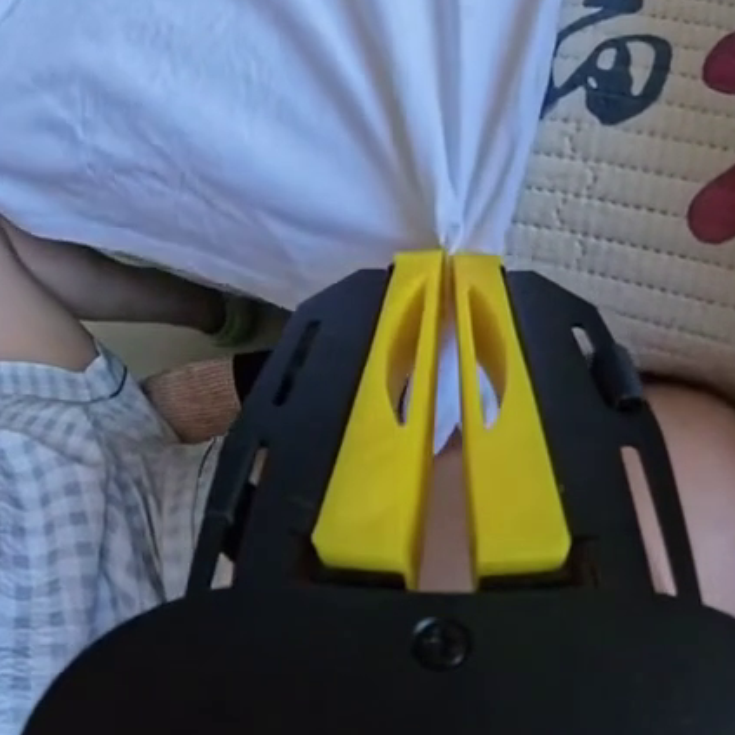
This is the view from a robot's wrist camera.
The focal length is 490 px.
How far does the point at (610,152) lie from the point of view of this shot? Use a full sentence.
The z-distance from the camera to the point at (610,152) is 14.9 centimetres.
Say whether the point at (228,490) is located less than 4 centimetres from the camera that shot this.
No
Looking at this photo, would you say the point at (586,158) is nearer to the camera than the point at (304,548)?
No
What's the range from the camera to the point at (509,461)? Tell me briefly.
The depth at the point at (509,461) is 7.2 centimetres.
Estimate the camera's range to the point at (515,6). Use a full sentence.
The distance from the camera to the point at (515,6) comes out to 15.9 centimetres.
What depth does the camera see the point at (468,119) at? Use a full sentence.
The point at (468,119) lies at roughly 17.0 centimetres from the camera.
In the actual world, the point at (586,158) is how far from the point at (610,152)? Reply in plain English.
Straight-line distance, the point at (586,158) to the point at (610,152): 1.0 centimetres.
